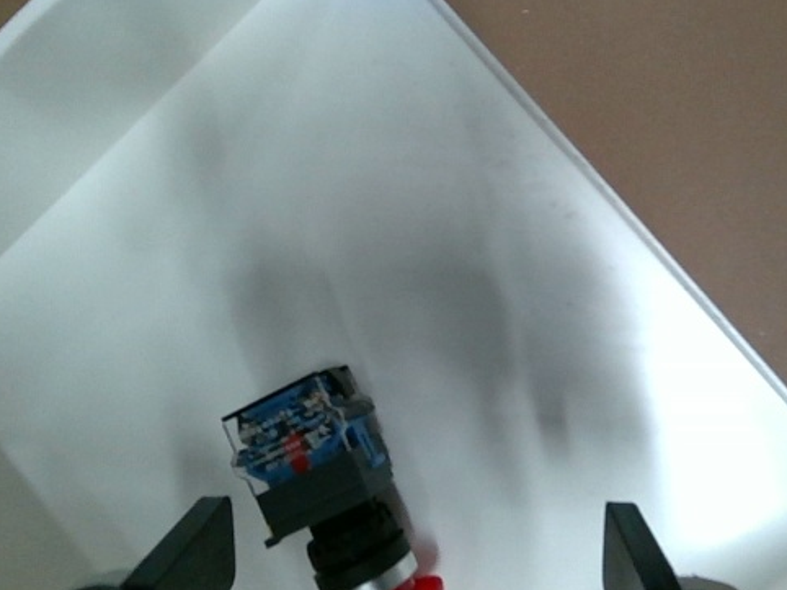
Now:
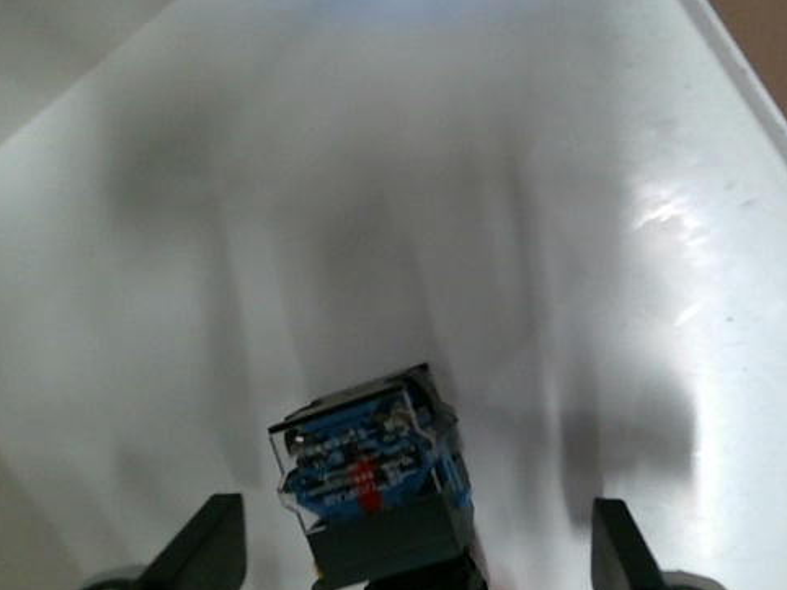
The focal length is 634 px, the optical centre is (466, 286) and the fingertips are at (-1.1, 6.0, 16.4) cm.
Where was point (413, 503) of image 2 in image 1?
[330, 461]
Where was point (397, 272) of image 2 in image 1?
[318, 299]
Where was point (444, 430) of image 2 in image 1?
[361, 414]
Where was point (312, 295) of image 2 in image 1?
[255, 320]
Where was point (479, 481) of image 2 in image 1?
[397, 455]
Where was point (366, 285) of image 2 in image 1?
[296, 310]
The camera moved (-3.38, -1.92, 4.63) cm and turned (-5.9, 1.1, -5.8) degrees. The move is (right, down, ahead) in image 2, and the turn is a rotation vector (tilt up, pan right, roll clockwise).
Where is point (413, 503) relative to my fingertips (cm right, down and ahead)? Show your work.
In image 1: (330, 461)
Lens distortion: small
Corrected for the turn = (330, 461) rotated by (5.9, -1.1, 5.8) degrees = (307, 378)
Disparity in y = 378 - 503 = -125 px
Pixels from centre = 378 - 286 = 92 px
Depth = (focal length · move down - pixels from centre · move ahead) / disparity = (634 · (-1.92) - 92 · 4.63) / (-125) = (-1217.28 - 425.96) / (-125) = -1643.24 / (-125) = 13.1 cm
Right of the camera = (x - centre x) · depth / focal length = (413 - 466) · 13.1 / 634 = -1.1 cm
Down from the camera = (y - centre y) · depth / focal length = (503 - 286) · 13.1 / 634 = 4.5 cm
Offset = (right, down, depth) - fingertips = (-1.1, 4.5, 13.1) - (-1.1, 6.0, 16.4) = (0.0, -1.5, -3.3) cm
Between the fingers? no
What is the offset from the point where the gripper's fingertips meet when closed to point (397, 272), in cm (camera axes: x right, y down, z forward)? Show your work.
In image 1: (318, 299)
Lens distortion: small
Corrected for the turn = (318, 299) rotated by (5.9, -1.1, 5.8) degrees = (307, 218)
Disparity in x = 307 - 397 = -90 px
Pixels from centre = 307 - 466 = -159 px
Depth = (focal length · move right - pixels from centre · move ahead) / disparity = (634 · (-3.38) - (-159) · 4.63) / (-90) = (-2142.92 - (-736.17)) / (-90) = -1406.75 / (-90) = 15.6 cm
Right of the camera = (x - centre x) · depth / focal length = (397 - 466) · 15.6 / 634 = -1.7 cm
Down from the camera = (y - centre y) · depth / focal length = (272 - 286) · 15.6 / 634 = -0.3 cm
Offset = (right, down, depth) - fingertips = (-1.7, -0.3, 15.6) - (-1.1, 6.0, 16.4) = (-0.6, -6.3, -0.8) cm
Between the fingers? no
